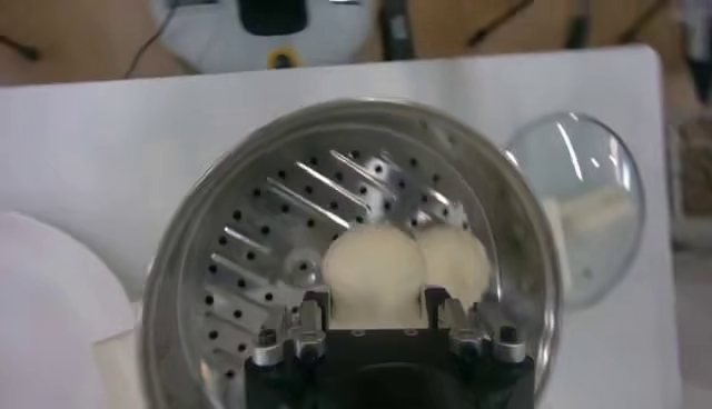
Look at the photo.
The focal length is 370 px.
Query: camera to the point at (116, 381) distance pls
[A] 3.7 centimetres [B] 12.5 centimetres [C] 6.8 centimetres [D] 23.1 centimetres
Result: D
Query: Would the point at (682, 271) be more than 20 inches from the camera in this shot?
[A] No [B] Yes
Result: B
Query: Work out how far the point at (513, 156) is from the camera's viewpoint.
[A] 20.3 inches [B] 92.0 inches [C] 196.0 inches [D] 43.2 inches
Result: A
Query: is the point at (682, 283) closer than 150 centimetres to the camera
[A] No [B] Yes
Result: B
